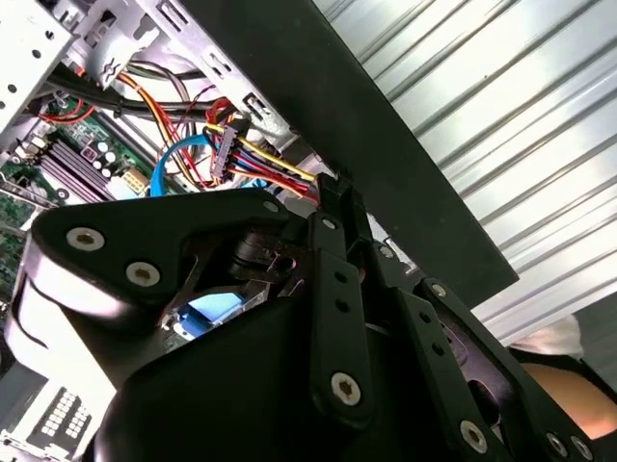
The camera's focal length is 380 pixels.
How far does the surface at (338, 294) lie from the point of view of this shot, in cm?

8.7

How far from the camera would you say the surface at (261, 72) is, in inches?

5.7

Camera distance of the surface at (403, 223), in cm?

17.8

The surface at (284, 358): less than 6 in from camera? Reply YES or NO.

YES

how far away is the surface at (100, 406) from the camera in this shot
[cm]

7.1

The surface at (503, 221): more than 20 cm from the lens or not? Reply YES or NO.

YES

